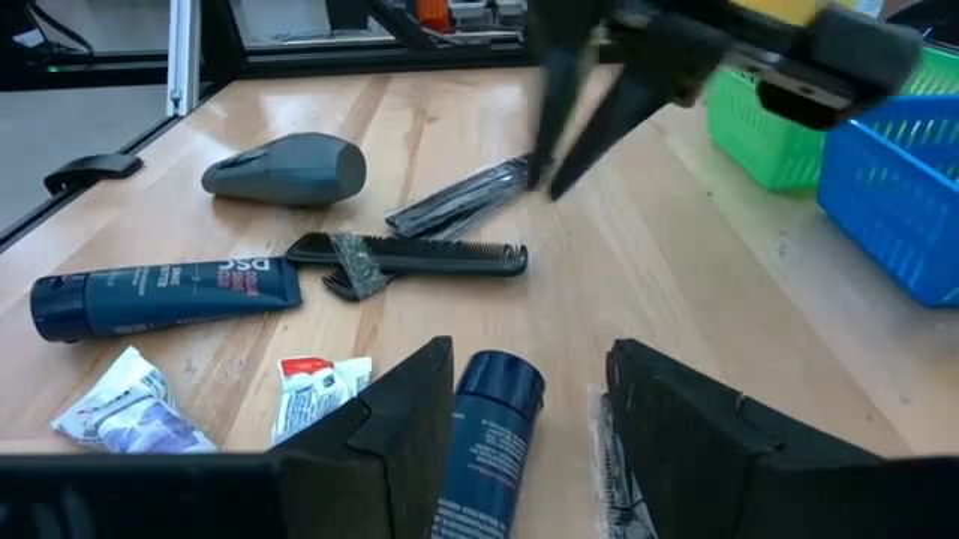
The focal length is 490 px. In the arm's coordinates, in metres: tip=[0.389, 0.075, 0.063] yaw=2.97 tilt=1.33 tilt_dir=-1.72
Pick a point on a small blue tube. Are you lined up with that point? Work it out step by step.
Small blue tube: at (487, 431)
Going straight down, the gripper lands at: (533, 518)
Offset right in the image ≈ -0.012 m
Offset up in the image ≈ 0.011 m
Image right, in the arm's axes = (cos(yaw), sin(yaw)) = (cos(2.97), sin(2.97)) = (-0.985, 0.171)
Image up, in the arm's axes = (-sin(yaw), cos(yaw)) = (-0.171, -0.985)
Move = offset right * image right + offset up * image up = -0.012 * (-0.985, 0.171) + 0.011 * (-0.171, -0.985) = (0.010, -0.013) m
New position = tip + move = (0.389, 0.075) + (0.010, -0.013) = (0.399, 0.062) m
Distance to move = sqrt(0.010^2 + (-0.013)^2) = 0.016 m
Lined up (within 0.02 m)? 0.016 < 0.02, so yes
